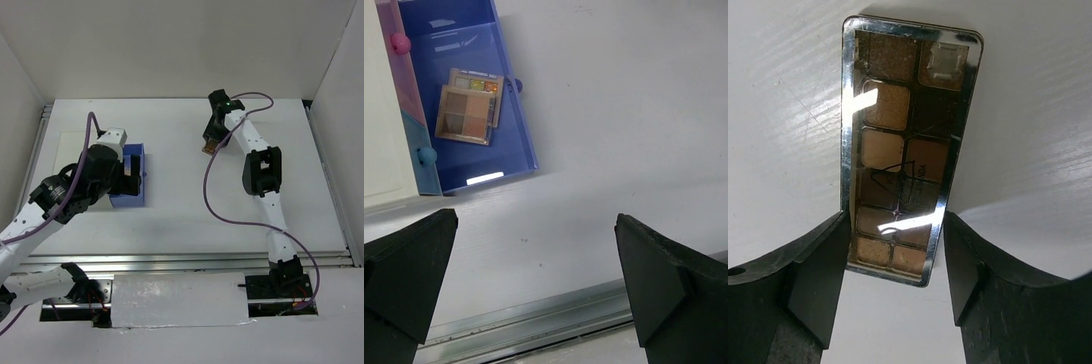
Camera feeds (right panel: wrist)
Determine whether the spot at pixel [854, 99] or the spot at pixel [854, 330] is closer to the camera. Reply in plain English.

Of the spot at pixel [854, 99] and the spot at pixel [854, 330], the shallower in depth is the spot at pixel [854, 99].

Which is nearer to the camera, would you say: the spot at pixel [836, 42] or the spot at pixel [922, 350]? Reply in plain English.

Of the spot at pixel [836, 42] and the spot at pixel [922, 350], the lower depth value goes to the spot at pixel [836, 42].

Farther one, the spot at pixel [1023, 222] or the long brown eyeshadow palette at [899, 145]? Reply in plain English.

Of the spot at pixel [1023, 222] and the long brown eyeshadow palette at [899, 145], the more remote from the camera is the spot at pixel [1023, 222].

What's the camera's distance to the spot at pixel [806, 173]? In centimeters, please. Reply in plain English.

By my estimate, the spot at pixel [806, 173] is 15.4 cm from the camera.

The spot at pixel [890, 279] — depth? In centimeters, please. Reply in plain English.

The estimated depth of the spot at pixel [890, 279] from the camera is 16.9 cm.

